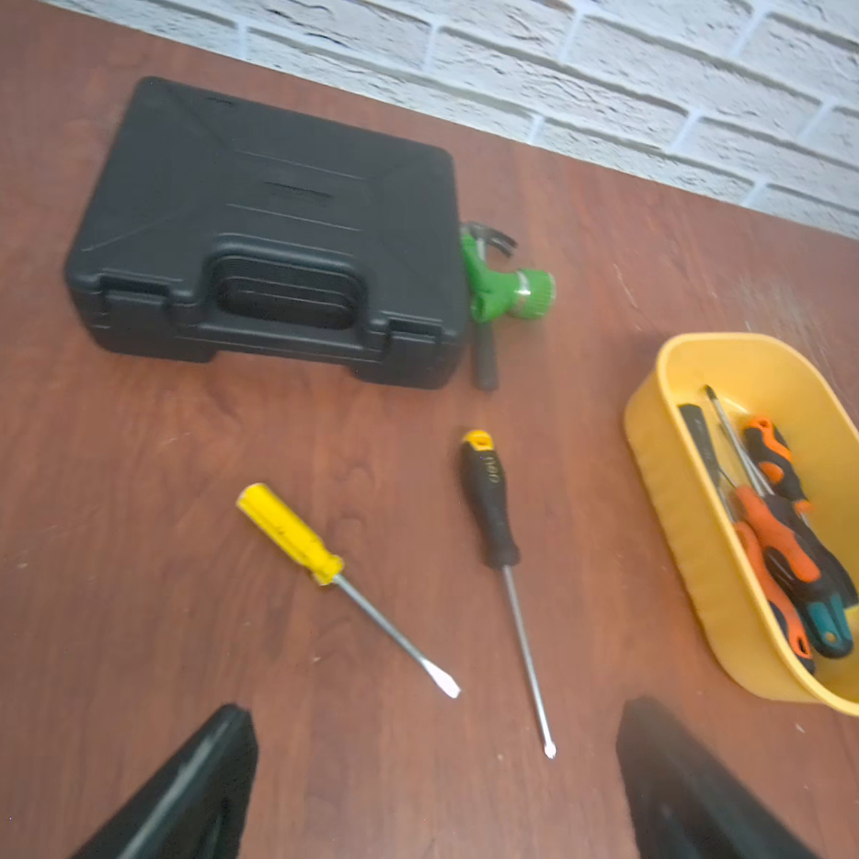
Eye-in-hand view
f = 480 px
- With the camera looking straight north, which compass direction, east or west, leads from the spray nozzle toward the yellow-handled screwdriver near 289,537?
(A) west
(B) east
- A
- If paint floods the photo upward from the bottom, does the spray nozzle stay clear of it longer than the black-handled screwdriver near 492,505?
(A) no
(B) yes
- B
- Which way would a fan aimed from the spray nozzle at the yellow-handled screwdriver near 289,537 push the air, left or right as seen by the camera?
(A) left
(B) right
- A
